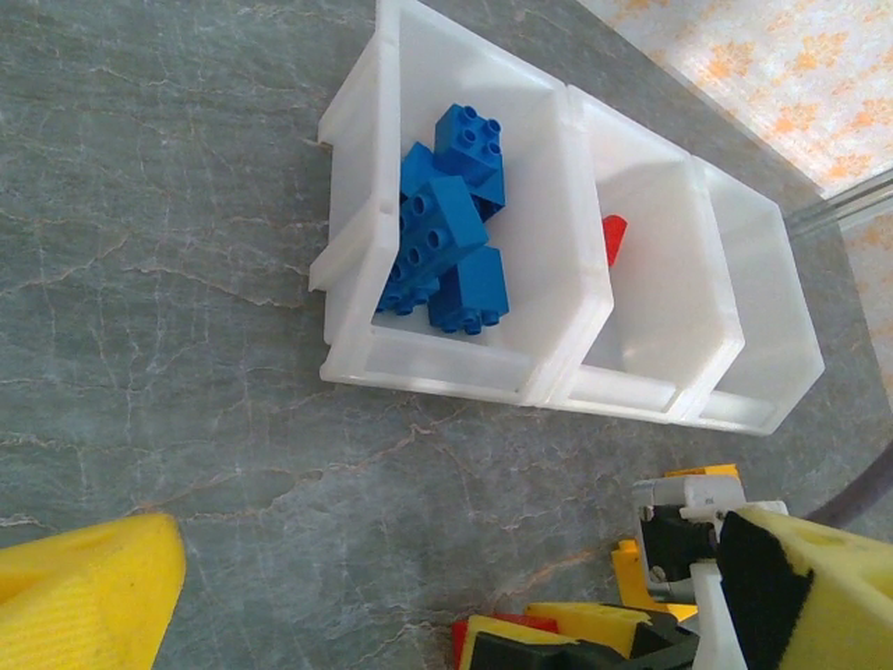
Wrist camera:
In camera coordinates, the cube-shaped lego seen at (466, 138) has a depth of 28.6 centimeters.
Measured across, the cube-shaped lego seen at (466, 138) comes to 3.5 centimeters.
